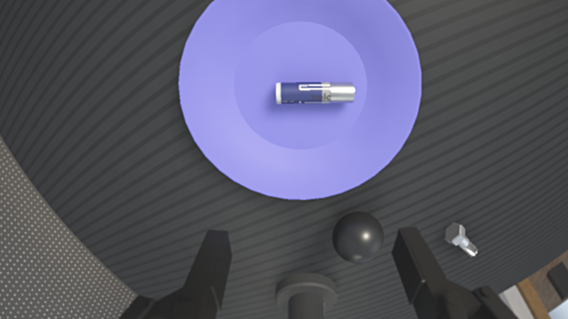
Measured from the camera, the bolt located at <458, 237> is 29.2 centimeters away.
In camera coordinates, the ball located at <357, 237> has a depth of 26.0 centimeters.
From the lens, the plate located at <299, 50> is about 22.2 centimeters away.
The actual distance between the bolt located at <458, 237> and point <67, 37> is close to 51.1 centimeters.
The distance between the camera and the battery located at <314, 92> comes out to 22.1 centimeters.
The distance between the lens and point <13, 217> is 32.0 centimeters.
The estimated depth of point <513, 125> from the camera is 24.4 centimeters.
Between point <401, 206> and point <149, 250>, the one closer to the camera is point <401, 206>.
